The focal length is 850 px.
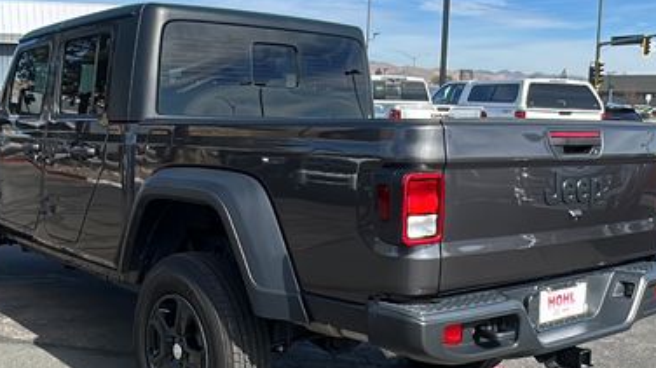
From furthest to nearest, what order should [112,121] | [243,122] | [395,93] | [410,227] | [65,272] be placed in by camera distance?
1. [395,93]
2. [65,272]
3. [112,121]
4. [243,122]
5. [410,227]

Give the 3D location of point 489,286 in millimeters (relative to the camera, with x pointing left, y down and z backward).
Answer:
(-615, 395, -3328)

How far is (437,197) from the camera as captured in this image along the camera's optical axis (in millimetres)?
3060

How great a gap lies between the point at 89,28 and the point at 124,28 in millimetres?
435

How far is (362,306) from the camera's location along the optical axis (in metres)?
3.17

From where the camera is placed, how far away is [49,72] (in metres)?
5.23

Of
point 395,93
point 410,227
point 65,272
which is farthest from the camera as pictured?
point 395,93

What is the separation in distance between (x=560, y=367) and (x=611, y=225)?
2.21 ft

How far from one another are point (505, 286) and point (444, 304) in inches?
14.9

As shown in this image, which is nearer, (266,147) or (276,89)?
(266,147)

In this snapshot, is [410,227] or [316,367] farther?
[316,367]

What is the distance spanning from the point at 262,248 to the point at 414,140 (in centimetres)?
80

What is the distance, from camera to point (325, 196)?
321 centimetres

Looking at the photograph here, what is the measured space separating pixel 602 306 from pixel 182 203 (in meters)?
1.88

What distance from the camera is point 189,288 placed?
144 inches

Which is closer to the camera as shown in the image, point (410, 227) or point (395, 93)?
point (410, 227)

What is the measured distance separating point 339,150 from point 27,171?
2.95m

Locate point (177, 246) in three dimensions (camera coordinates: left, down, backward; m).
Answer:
(0.75, 0.31, -4.18)

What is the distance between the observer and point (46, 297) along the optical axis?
20.7 feet

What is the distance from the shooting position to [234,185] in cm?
351

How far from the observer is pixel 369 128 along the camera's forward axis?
3078 millimetres

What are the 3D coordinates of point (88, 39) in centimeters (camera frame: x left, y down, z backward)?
(137, -83, -479)

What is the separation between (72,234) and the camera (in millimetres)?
4804
